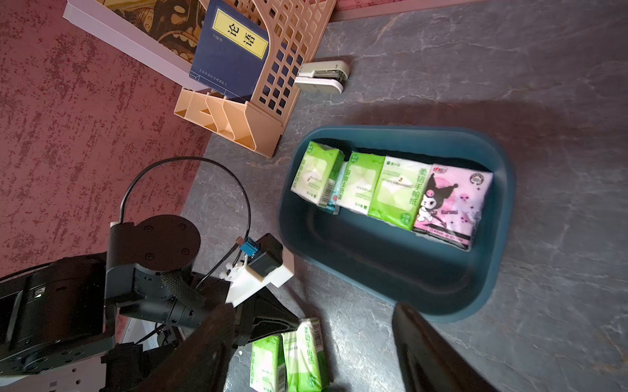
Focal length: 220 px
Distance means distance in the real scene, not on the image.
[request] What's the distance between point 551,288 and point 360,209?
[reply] approx. 18.0 centimeters
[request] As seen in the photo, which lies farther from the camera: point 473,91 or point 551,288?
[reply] point 473,91
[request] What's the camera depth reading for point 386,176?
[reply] approx. 26.6 centimeters
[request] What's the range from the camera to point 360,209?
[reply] approx. 27.8 centimeters
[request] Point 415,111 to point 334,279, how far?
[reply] approx. 24.3 centimeters
